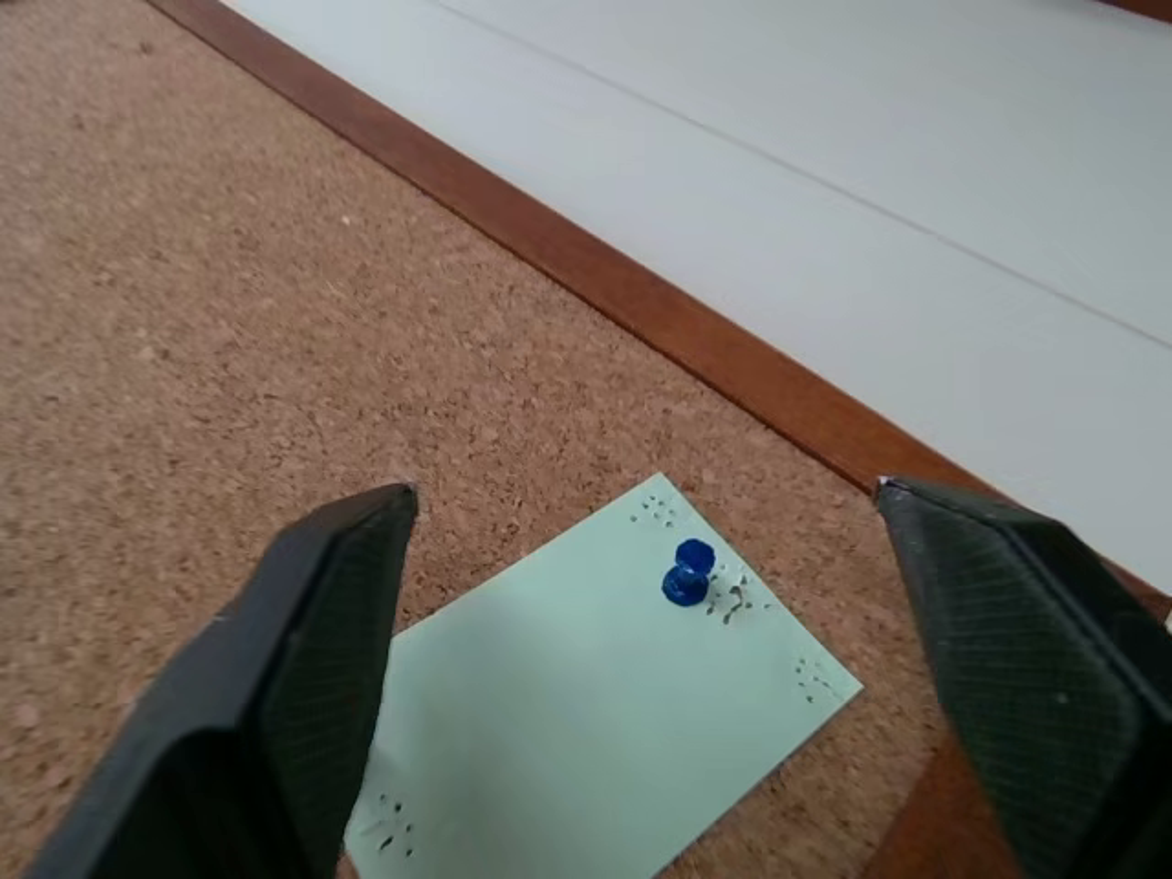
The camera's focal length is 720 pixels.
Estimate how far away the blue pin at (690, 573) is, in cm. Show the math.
True span ~ 1.1 cm
Endpoints: (678, 603), (703, 542)
Span in the image = sqrt((703 - 678)**2 + (603 - 542)**2) = 66 px
Depth = focal length * true span / span in the image = 720 * 1.1 / 66 = 12.0 cm
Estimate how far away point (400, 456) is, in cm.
13.7
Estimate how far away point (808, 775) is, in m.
0.105
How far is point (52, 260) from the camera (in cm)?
16.7
